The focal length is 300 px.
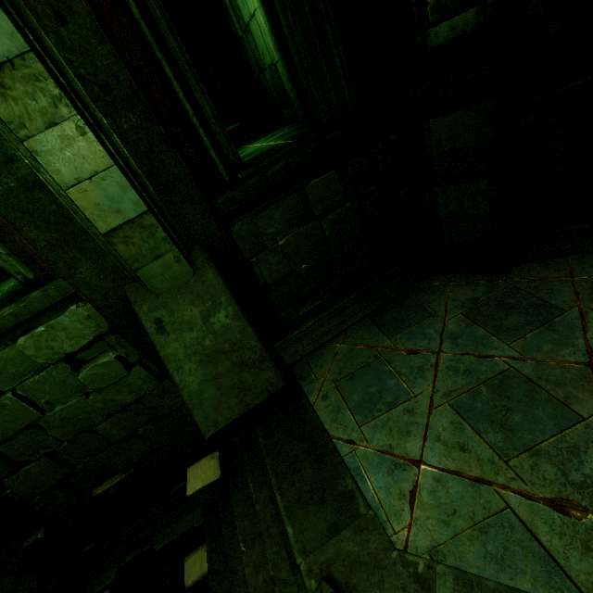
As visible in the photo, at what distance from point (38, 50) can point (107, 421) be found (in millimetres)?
3714

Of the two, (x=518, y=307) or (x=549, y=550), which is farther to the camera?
(x=518, y=307)

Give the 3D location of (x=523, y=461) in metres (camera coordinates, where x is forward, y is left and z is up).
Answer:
(2.23, -1.71, -1.24)

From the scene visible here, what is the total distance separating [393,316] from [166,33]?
12.9ft

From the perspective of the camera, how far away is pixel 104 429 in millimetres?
3721

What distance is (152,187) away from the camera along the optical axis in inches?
111

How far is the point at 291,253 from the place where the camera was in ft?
12.3

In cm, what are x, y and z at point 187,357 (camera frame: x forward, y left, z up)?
(297, 109, -61)

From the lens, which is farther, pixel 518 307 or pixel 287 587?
pixel 518 307

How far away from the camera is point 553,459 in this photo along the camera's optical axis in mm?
2172

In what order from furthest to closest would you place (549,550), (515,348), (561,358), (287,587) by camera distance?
(515,348) → (561,358) → (287,587) → (549,550)

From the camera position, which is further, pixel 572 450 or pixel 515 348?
pixel 515 348

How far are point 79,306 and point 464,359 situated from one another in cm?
404

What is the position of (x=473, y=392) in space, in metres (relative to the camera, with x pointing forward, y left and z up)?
(2.77, -1.65, -0.90)

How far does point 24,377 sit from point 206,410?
85.7 inches

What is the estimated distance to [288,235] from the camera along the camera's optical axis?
3662 mm

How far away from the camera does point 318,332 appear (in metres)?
4.13

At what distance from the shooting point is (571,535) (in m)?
1.86

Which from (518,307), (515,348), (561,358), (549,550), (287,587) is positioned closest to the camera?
(549,550)

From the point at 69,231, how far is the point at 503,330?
4409mm

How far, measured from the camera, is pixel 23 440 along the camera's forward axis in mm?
3443

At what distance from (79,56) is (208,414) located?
3178 mm

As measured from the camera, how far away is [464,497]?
2213 millimetres
